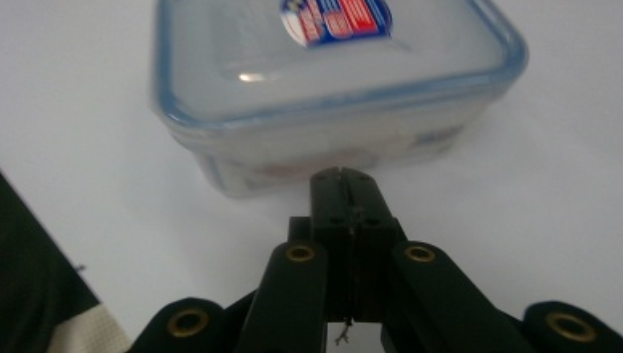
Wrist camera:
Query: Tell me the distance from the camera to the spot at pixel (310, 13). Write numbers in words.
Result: thirteen centimetres
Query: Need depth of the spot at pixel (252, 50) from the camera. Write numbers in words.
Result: twelve centimetres
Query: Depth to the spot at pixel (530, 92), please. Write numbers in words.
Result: eighteen centimetres
